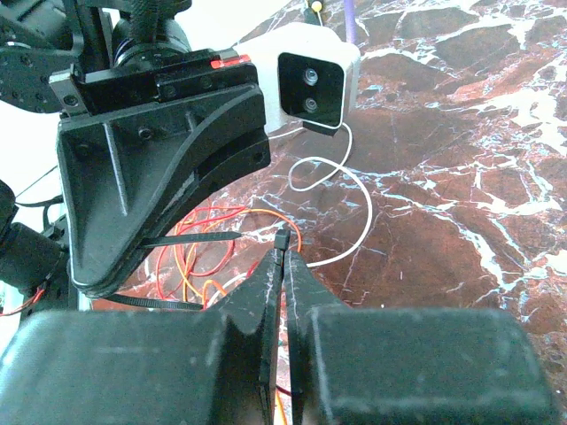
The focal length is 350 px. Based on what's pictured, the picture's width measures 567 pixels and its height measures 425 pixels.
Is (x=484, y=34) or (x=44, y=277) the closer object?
(x=484, y=34)

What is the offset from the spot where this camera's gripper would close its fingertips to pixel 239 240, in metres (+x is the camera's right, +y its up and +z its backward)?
(-0.035, -0.004, -0.158)

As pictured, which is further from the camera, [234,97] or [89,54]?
[89,54]

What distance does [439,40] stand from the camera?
0.344 m

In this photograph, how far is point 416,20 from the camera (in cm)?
38.3

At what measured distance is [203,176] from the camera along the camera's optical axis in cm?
17.9

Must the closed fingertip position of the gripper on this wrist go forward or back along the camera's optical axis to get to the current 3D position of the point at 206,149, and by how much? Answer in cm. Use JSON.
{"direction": "forward", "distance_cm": 2.2}

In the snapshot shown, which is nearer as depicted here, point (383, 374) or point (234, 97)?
point (383, 374)

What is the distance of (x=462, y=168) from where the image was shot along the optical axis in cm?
24.7

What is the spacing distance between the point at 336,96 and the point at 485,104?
0.152 metres

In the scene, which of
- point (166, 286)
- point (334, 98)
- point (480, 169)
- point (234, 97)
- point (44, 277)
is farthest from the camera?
point (44, 277)

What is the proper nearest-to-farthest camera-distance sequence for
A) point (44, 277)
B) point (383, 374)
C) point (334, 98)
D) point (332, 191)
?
point (383, 374), point (334, 98), point (332, 191), point (44, 277)

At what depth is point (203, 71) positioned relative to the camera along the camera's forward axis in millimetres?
170

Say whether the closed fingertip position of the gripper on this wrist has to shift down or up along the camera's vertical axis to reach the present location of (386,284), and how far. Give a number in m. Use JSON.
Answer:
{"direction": "down", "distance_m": 0.026}

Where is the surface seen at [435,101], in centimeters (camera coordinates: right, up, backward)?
(12.9, 9.8, -29.8)

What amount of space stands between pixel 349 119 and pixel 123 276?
26.3cm

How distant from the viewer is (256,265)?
121 mm

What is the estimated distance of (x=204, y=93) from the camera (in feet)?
0.567

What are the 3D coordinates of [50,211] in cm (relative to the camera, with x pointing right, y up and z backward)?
(-33.0, 0.6, -48.4)

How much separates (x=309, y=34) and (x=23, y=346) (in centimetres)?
19.9

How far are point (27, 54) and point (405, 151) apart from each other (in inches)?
10.32

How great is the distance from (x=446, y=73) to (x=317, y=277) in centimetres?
22.1

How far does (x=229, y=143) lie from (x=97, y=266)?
0.090 meters

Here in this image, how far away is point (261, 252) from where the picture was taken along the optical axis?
28.7 centimetres

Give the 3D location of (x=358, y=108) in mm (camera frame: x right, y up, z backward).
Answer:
(71, 105, -340)

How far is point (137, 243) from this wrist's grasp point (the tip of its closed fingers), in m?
0.056

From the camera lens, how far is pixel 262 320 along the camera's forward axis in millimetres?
77
